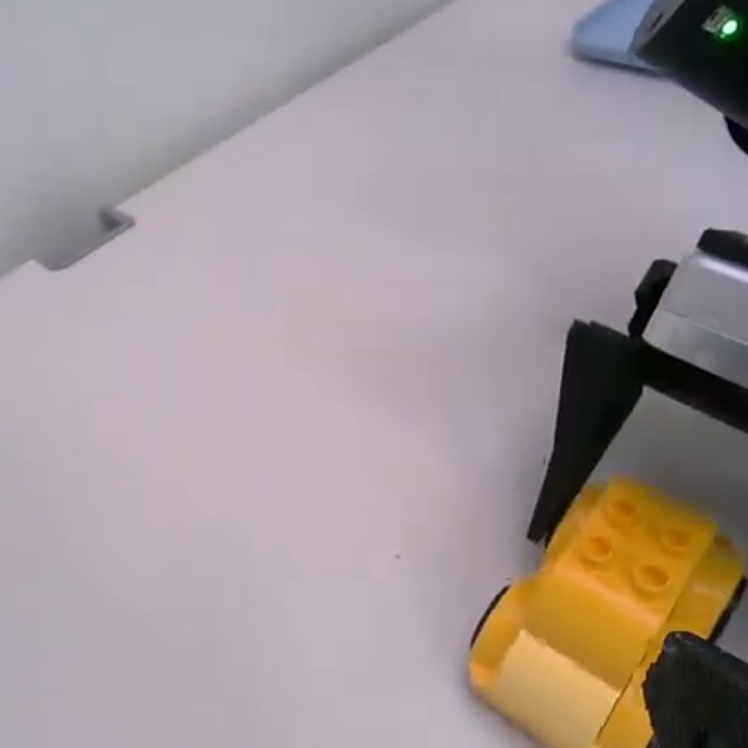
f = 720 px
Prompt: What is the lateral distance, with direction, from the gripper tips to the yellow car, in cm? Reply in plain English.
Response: Close to 8.8 cm to the right.

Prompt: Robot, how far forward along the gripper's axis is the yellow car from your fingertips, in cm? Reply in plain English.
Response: The yellow car: 8.9 cm.

